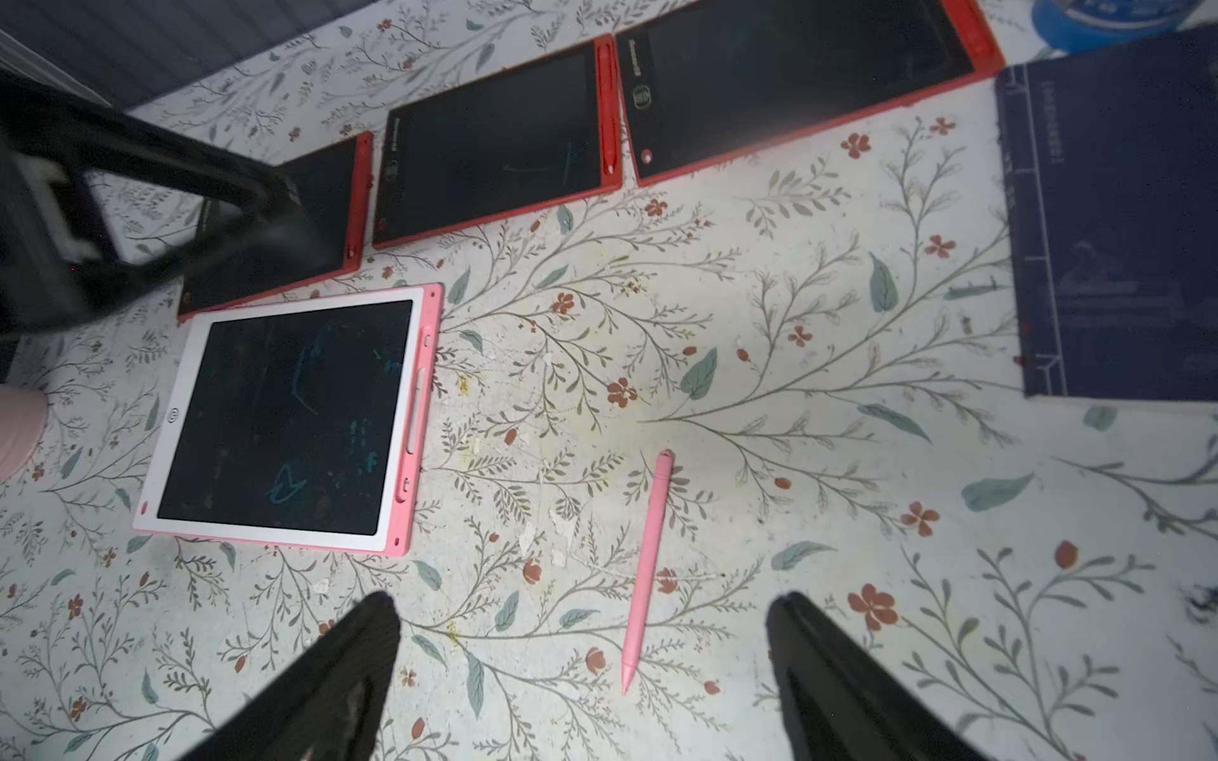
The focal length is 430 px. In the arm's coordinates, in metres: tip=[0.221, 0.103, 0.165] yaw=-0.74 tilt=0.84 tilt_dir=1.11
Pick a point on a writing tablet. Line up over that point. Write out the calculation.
Writing tablet: at (742, 75)
Where the gripper would land: (677, 566)
Gap right in the picture ≈ 0.067 m
Gap up in the picture ≈ 0.301 m
Picture right, in the arm's axes = (cos(yaw), sin(yaw)) = (cos(-0.74), sin(-0.74)) = (0.738, -0.674)
Picture up, in the arm's axes = (-sin(yaw), cos(yaw)) = (0.674, 0.738)
Move = gap right × picture right + gap up × picture up = 0.067 × (0.738, -0.674) + 0.301 × (0.674, 0.738) = (0.252, 0.177) m
New position = tip + move = (0.221, 0.103) + (0.252, 0.177) = (0.473, 0.280) m
Distance to move = √(0.252² + 0.177²) = 0.308 m
Lined up to begin with (within 0.02 m)? 0.308 ≥ 0.02, so no
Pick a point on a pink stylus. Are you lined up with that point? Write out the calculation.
Pink stylus: at (644, 577)
Where the gripper would land: (677, 566)
Gap right in the picture ≈ -0.017 m
Gap up in the picture ≈ -0.005 m
Picture right, in the arm's axes = (cos(yaw), sin(yaw)) = (cos(-0.74), sin(-0.74)) = (0.738, -0.674)
Picture up, in the arm's axes = (-sin(yaw), cos(yaw)) = (0.674, 0.738)
Move = gap right × picture right + gap up × picture up = -0.017 × (0.738, -0.674) + (-0.005) × (0.674, 0.738) = (-0.016, 0.008) m
New position = tip + move = (0.221, 0.103) + (-0.016, 0.008) = (0.205, 0.111) m
Distance to move = √((-0.016)² + 0.008²) = 0.018 m
Lined up (within 0.02 m)? 0.018 < 0.02, so yes
